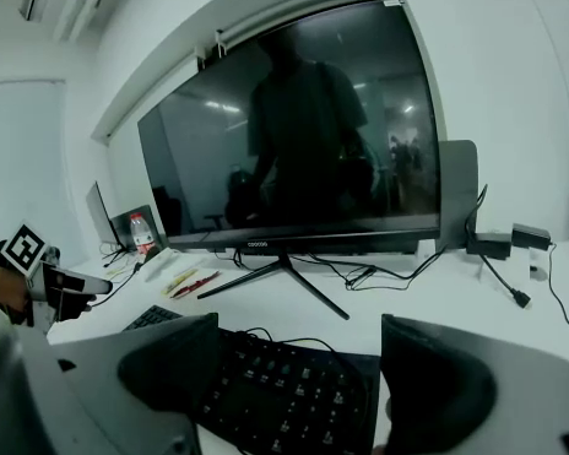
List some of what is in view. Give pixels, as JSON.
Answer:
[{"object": "thin cable", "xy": [275, 341]}]

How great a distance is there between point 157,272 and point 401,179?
73.6 cm

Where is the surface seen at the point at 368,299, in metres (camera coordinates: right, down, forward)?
(0.140, 0.123, 0.282)

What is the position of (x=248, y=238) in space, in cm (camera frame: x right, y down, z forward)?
(-7.0, 2.1, 35.2)

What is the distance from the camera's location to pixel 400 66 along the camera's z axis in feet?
0.541

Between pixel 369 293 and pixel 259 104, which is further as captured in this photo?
pixel 369 293

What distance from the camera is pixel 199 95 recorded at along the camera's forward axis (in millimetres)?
287

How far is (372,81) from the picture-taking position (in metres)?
0.187

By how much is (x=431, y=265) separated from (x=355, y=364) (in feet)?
0.939

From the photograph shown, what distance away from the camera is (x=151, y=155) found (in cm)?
39.0

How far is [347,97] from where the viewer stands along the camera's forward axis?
206 mm

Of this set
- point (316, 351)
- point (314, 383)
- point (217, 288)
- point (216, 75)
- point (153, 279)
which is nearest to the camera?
point (314, 383)

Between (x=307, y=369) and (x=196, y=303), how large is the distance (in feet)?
0.974

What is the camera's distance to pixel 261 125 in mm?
265

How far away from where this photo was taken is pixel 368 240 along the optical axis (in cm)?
26.3

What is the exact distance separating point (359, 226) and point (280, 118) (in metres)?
0.201

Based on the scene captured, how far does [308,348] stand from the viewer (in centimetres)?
19.1

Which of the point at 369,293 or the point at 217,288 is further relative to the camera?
the point at 217,288
